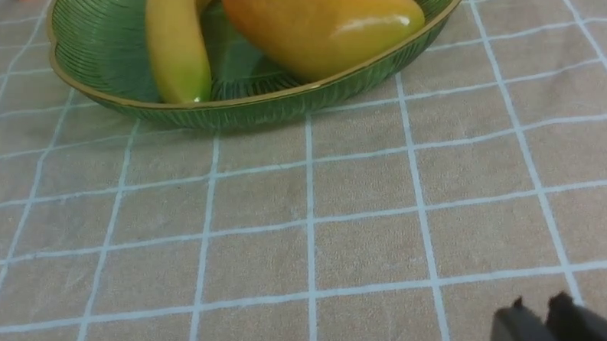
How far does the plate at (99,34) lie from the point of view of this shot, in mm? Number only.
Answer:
434
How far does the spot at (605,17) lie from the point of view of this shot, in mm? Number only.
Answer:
379
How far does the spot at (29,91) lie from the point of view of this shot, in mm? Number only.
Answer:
432
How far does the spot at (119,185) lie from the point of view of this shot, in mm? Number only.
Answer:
350
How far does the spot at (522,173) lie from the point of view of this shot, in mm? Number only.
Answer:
307
